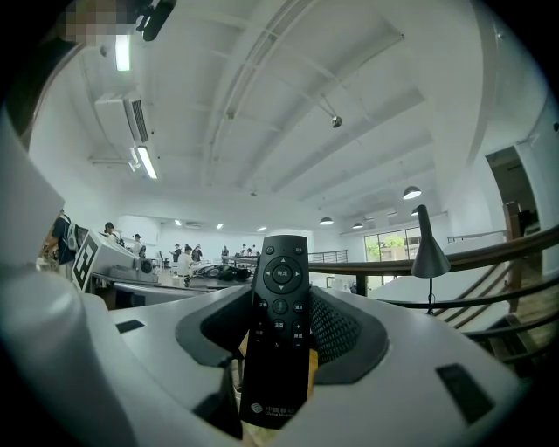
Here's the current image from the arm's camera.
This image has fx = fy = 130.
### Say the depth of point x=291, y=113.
Roughly 2.24 m.

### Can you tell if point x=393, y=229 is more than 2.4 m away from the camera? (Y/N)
Y.

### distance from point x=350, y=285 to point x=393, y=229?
Roughly 3.72 m.

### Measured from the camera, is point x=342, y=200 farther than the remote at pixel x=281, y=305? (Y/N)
Y.

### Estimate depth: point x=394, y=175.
Roughly 3.74 m.

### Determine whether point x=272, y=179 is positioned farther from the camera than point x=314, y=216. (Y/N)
N.

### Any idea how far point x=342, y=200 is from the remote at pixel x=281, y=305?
Roughly 6.26 m.

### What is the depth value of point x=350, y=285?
Roughly 6.50 m.

